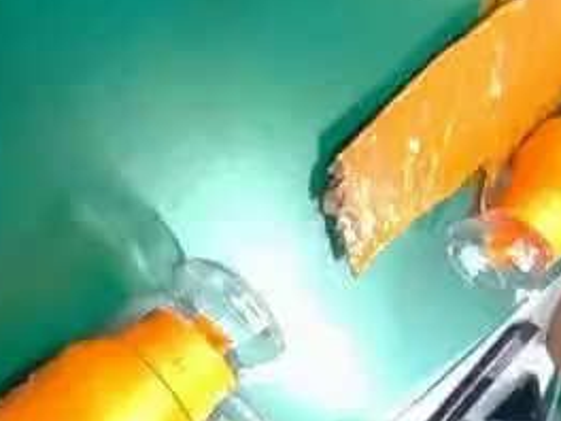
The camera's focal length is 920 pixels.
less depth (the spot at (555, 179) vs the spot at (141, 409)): the spot at (141, 409)
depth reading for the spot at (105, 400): 349 mm
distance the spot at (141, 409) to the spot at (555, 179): 320 mm
